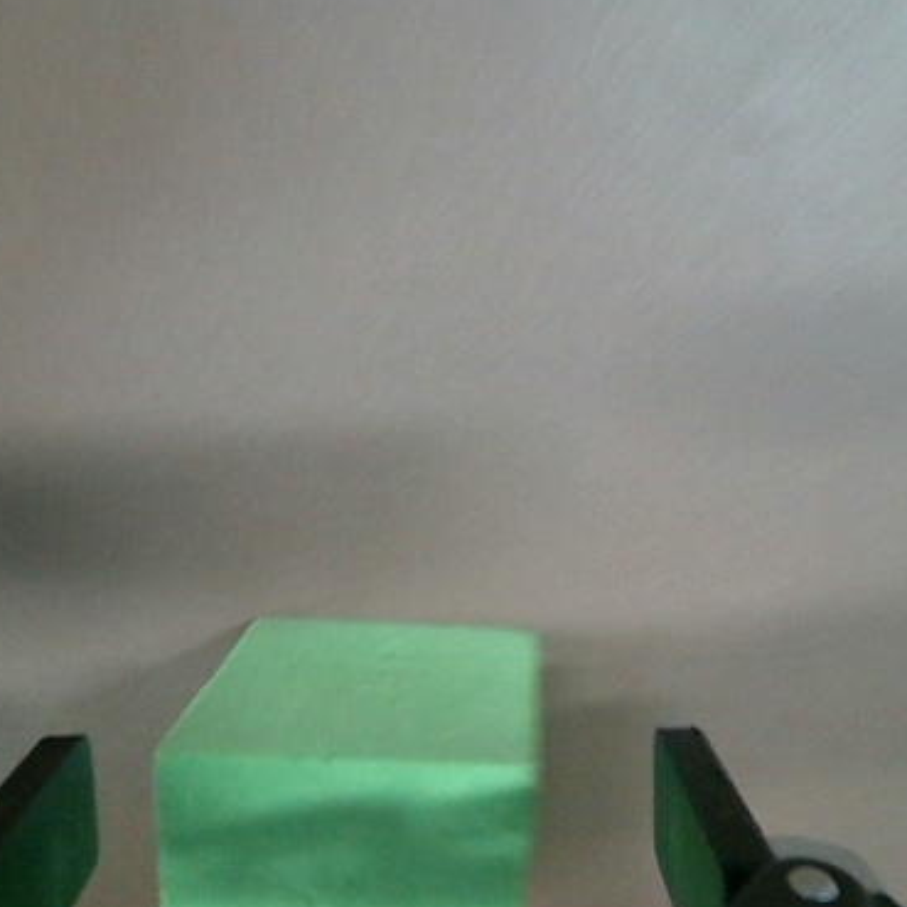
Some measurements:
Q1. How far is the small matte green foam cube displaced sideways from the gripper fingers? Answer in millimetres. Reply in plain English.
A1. The lateral shift required before the jaws line up with the small matte green foam cube is 3 millimeters left.

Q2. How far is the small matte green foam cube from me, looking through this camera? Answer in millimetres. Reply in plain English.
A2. The distance from the camera to the small matte green foam cube is 146 millimeters.

